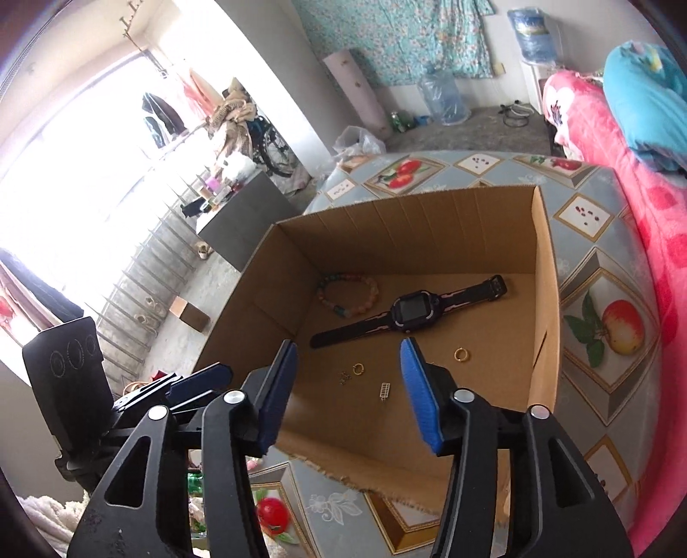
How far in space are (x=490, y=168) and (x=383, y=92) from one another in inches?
70.78

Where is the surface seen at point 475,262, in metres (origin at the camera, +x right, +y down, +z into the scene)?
(0.129, -0.021, 0.251)

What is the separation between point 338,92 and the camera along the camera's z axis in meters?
1.68

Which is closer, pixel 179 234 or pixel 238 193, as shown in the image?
pixel 238 193

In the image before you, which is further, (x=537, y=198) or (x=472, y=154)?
(x=472, y=154)

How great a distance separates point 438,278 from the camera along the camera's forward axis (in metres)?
0.29

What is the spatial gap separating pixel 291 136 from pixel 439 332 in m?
1.85

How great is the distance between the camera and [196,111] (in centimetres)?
167.6

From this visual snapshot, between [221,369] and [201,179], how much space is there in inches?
103.67

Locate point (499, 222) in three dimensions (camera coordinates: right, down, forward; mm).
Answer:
(128, -51, 199)

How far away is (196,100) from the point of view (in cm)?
159.2

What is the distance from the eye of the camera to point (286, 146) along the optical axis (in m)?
2.00

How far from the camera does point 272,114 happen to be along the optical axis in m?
1.51

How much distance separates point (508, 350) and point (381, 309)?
150 millimetres

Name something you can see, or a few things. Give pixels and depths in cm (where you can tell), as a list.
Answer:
- ring (461, 353)
- charm (384, 390): 24.3 cm
- bracelet (348, 296)
- red ball (272, 515)
- watch (411, 309): 26.7 cm

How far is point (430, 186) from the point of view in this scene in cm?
40.1

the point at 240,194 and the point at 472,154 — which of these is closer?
the point at 472,154

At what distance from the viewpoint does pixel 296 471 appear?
22.7cm
